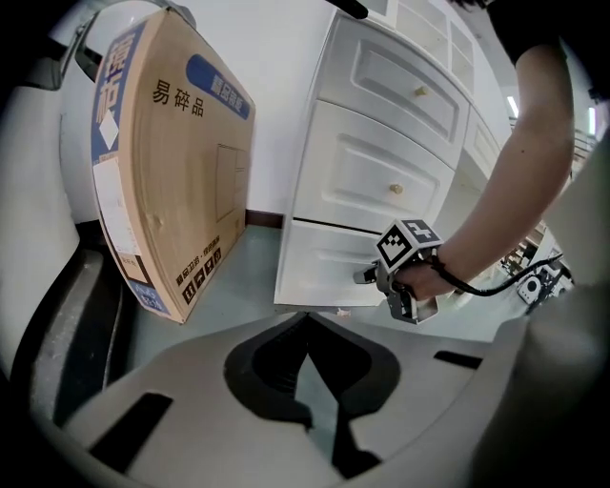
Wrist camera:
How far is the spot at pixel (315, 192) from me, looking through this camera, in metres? about 0.258 m
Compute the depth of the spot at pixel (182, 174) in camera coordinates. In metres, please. about 0.234 m
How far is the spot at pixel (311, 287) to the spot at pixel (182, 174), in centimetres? about 42.0 cm
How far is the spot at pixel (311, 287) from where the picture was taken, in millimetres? about 399 mm
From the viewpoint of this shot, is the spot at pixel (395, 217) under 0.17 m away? no
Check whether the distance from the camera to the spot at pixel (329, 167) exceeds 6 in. yes
